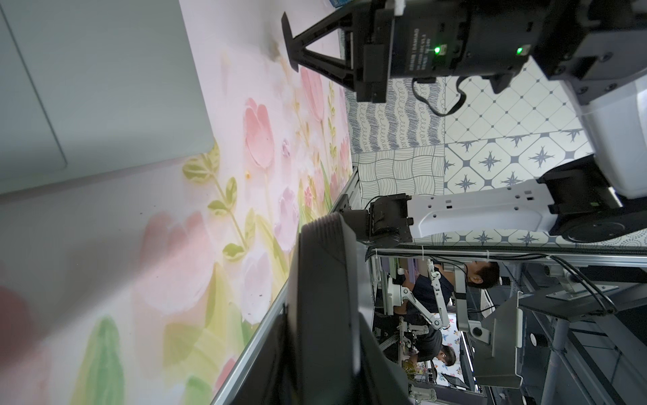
(1) From the camera's point of view, which is nearer: the spot at pixel (530, 188) or the spot at pixel (284, 245)? Tell me briefly.
Solution: The spot at pixel (284, 245) is nearer the lens.
(2) distance from camera to the spot at pixel (54, 154)? Measure in cm. Tell me briefly.
Solution: About 9.5 centimeters.
(3) How far is the spot at pixel (356, 124) from where the picture was taken? Measure in cm. Tell me briefly.
Solution: About 73.0 centimeters from the camera.
(4) the depth at the spot at pixel (278, 84)? Measure in cm. Tell me briefly.
Solution: The depth is 28.6 centimeters.
(5) The spot at pixel (290, 317) vs the spot at pixel (160, 352), which is nearer the lens? Tell me briefly.
Solution: The closer one is the spot at pixel (290, 317).
(6) Checking: how far is the spot at pixel (284, 245) from the spot at pixel (278, 84)? Measure in cm. Tell me briefly.
Solution: I'd say 19.0 centimeters.
